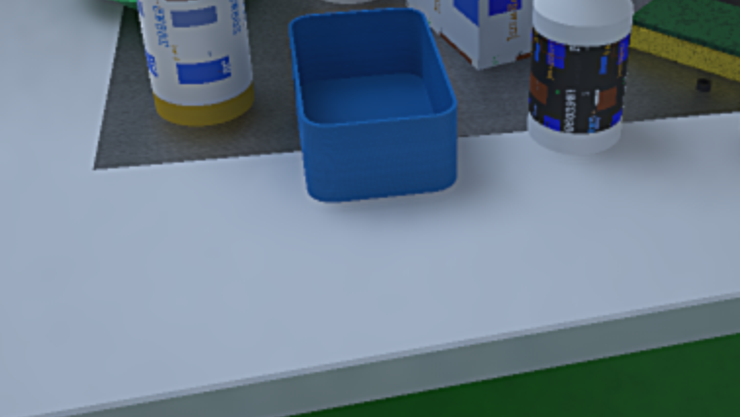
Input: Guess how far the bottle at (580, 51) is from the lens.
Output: 61 centimetres
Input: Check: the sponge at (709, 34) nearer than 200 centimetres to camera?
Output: Yes
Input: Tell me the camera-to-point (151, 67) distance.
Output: 69 centimetres
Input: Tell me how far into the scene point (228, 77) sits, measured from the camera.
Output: 69 centimetres
